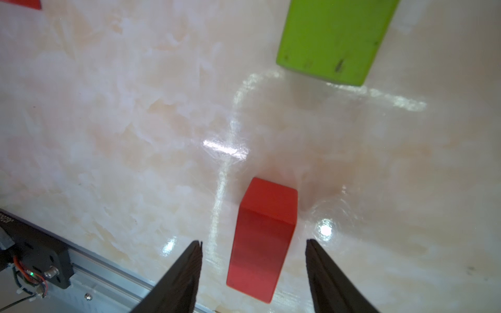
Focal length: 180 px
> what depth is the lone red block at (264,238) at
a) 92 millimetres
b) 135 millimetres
a) 92 millimetres
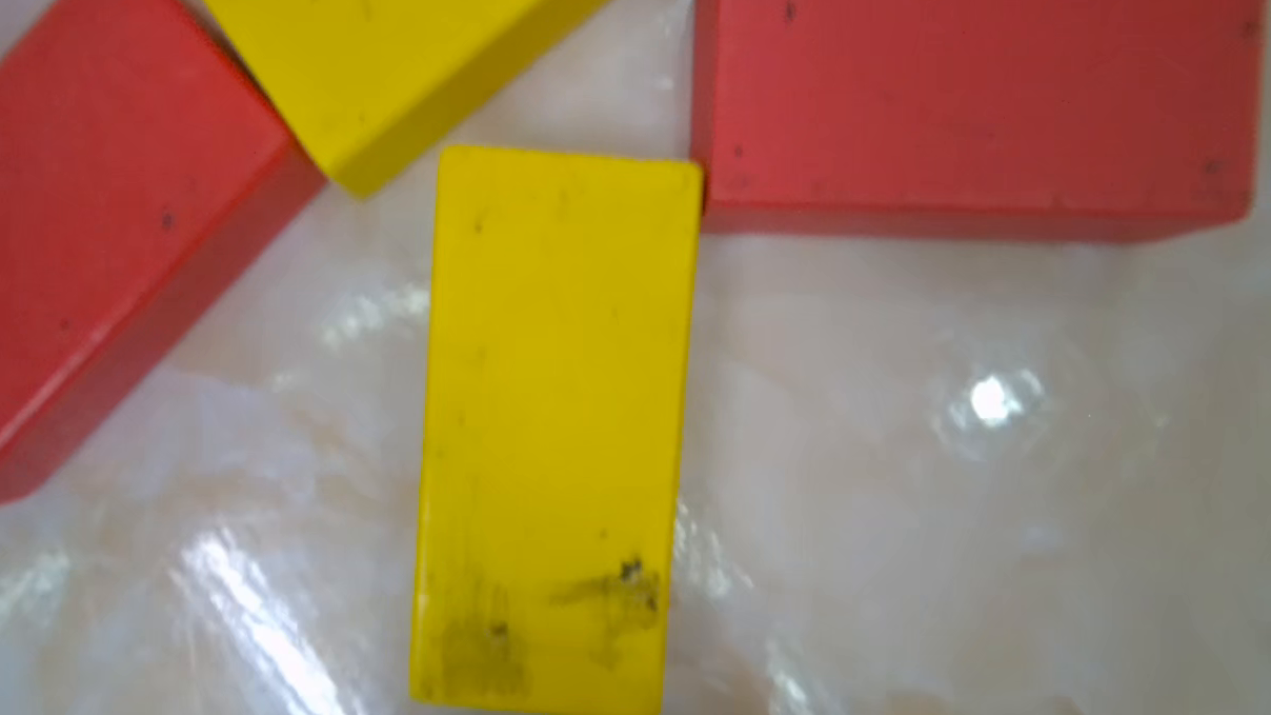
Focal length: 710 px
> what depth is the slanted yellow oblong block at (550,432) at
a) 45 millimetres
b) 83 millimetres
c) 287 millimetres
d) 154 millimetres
b) 83 millimetres
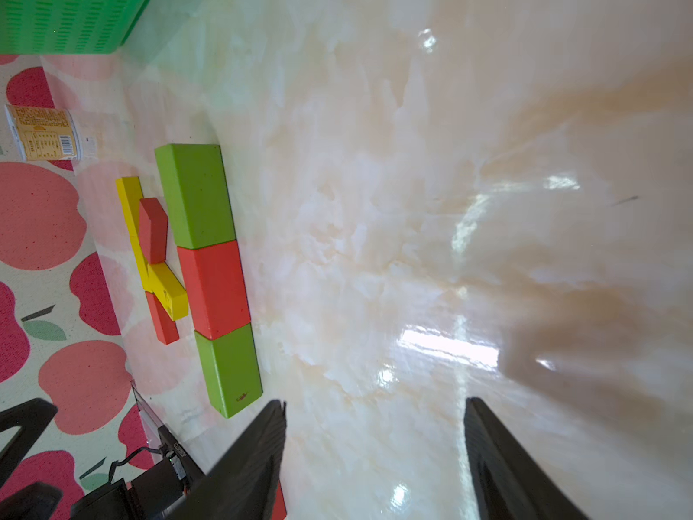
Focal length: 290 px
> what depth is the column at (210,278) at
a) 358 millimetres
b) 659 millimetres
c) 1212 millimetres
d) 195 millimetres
d) 195 millimetres
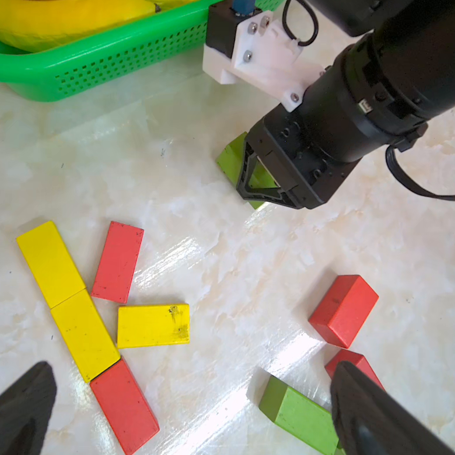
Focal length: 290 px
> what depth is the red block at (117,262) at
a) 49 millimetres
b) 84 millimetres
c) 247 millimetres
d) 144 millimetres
c) 247 millimetres
